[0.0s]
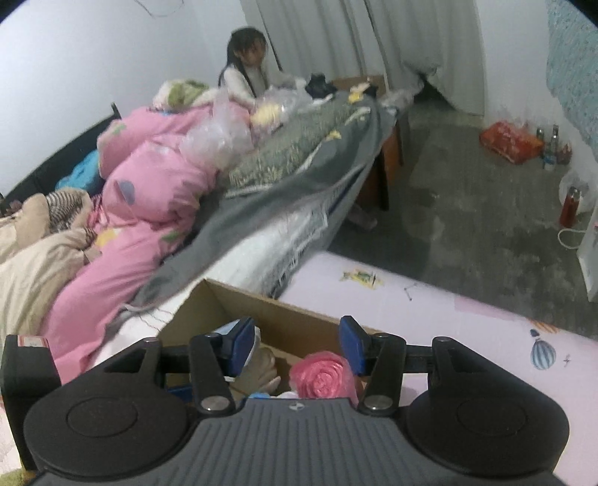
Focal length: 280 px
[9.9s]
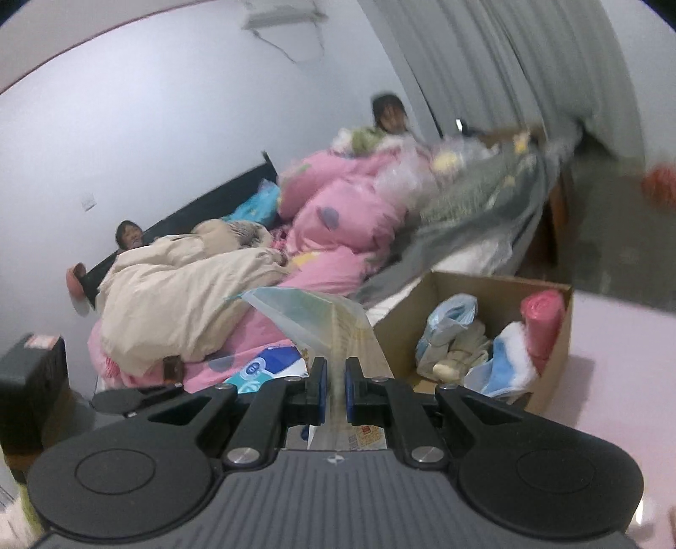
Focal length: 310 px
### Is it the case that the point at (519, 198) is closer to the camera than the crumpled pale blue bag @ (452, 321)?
No.

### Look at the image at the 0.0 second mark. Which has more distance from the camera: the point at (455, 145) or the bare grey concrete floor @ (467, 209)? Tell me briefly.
the point at (455, 145)

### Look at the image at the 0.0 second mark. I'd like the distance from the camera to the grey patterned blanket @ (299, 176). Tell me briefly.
50.2 centimeters from the camera.

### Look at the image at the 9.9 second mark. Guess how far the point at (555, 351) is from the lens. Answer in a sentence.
I'd say 24.3 centimeters.

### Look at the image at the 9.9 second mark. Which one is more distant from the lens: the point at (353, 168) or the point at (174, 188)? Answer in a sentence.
My answer is the point at (174, 188).

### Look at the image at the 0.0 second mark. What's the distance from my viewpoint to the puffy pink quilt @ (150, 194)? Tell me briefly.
Somewhere near 48.5 centimeters.

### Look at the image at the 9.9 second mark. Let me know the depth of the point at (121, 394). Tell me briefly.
Around 19.5 centimeters.

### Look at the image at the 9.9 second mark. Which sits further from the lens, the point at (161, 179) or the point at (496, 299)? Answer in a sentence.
The point at (161, 179) is the farther one.

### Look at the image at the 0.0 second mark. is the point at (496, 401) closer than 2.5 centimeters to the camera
No.

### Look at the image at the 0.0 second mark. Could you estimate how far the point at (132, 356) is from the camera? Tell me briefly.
Around 7.4 centimeters.

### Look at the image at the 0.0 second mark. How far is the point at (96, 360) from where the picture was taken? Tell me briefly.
34.0 centimeters from the camera.

